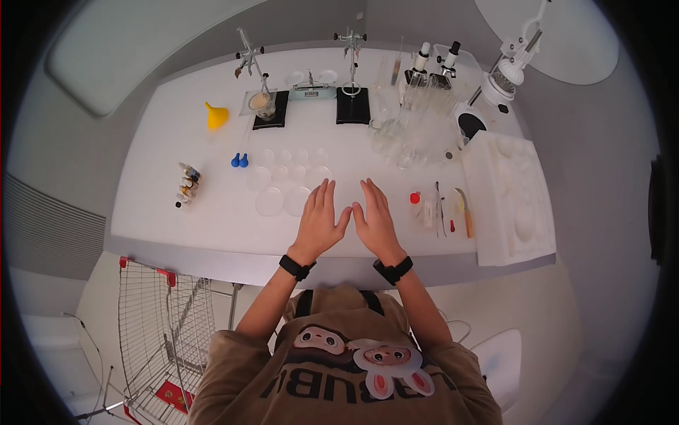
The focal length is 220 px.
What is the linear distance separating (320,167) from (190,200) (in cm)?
49.7

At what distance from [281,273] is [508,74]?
2.733 ft

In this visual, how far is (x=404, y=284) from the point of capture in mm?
391

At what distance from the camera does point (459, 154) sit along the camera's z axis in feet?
2.371

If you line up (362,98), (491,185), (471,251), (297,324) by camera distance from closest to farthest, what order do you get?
(297,324) → (491,185) → (471,251) → (362,98)

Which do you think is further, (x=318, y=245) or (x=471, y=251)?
(x=471, y=251)

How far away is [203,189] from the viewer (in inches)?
27.97

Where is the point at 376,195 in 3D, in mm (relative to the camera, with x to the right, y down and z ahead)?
(89, -32, 454)

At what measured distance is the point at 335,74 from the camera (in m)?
0.706

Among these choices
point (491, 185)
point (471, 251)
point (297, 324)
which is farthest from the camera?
point (471, 251)

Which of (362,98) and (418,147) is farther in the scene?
(362,98)

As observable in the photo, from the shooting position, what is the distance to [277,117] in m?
0.758

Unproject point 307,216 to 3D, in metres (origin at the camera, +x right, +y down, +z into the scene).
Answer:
(-0.056, 0.012, 0.446)

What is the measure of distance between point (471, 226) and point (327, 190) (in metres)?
0.524

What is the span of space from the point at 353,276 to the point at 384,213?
0.290 m

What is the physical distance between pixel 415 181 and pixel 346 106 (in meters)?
0.404

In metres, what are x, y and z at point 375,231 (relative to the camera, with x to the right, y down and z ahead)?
(0.080, 0.040, 0.418)

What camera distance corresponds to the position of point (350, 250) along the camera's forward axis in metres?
0.671

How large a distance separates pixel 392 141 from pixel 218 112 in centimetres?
71.2

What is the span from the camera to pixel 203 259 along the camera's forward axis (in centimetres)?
69.0

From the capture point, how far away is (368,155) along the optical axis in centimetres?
71.1

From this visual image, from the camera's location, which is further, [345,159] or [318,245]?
[345,159]

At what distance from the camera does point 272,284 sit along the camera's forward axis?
15.20 inches
